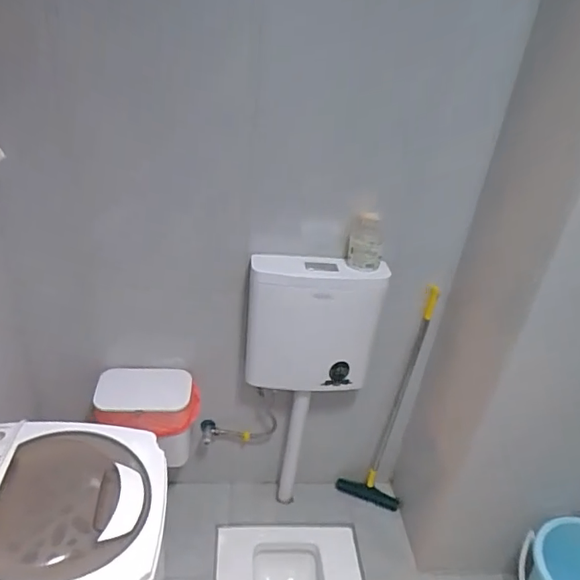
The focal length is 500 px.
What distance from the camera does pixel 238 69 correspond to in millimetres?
705

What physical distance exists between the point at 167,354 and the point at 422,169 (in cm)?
85.0

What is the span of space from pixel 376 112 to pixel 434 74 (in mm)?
117

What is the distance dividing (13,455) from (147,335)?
52.5 centimetres

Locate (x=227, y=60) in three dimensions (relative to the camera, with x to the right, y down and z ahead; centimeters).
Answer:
(-8.5, -31.3, 68.8)

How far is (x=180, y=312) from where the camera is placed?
4.654 ft

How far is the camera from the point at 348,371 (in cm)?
138.3

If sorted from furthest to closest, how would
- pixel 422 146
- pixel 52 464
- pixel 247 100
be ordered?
pixel 422 146 > pixel 52 464 > pixel 247 100

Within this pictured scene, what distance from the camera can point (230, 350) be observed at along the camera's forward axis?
4.742 feet

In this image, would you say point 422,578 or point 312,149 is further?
point 422,578

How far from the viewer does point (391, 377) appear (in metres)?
1.589

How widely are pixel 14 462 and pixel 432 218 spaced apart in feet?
3.639

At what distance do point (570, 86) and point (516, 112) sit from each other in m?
0.119

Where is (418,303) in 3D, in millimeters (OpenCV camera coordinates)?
(368, 38, 1446)

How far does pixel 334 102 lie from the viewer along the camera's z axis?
2.764 feet

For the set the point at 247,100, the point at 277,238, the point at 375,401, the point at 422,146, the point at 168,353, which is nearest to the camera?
the point at 247,100

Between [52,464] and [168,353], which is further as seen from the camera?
[168,353]

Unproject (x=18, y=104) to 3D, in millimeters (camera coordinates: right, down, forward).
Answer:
(-651, -444, 1206)

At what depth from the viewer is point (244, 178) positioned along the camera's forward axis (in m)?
1.201

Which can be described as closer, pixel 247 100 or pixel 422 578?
pixel 247 100

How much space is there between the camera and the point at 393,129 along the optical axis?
101.4 cm

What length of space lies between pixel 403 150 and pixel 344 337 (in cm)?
49.5

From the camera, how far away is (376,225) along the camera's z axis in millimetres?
1236
